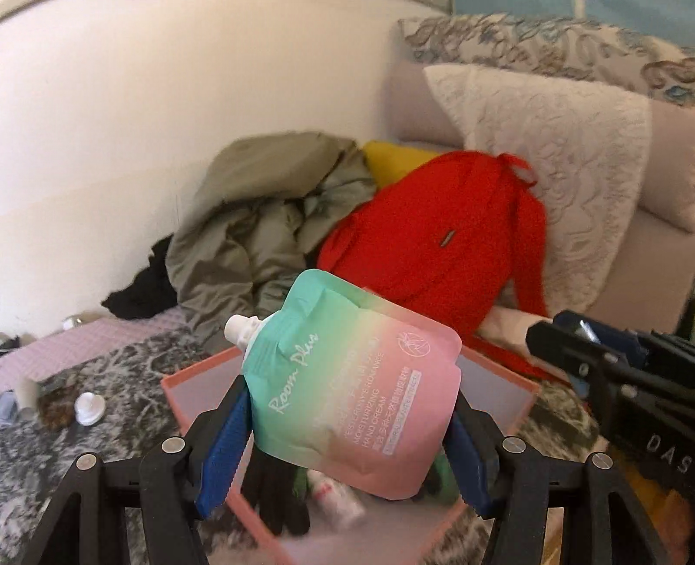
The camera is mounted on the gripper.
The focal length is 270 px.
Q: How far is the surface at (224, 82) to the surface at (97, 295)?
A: That's roughly 0.636 m.
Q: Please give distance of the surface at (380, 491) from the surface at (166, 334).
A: approx 0.577 m
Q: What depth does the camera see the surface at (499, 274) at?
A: That's 0.492 m.
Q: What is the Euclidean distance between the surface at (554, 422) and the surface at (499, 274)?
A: Roughly 0.309 m in a straight line.
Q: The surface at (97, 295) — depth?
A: I'd say 0.557 m.
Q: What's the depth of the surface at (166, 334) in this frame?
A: The camera is 0.519 m from the surface at (166, 334).
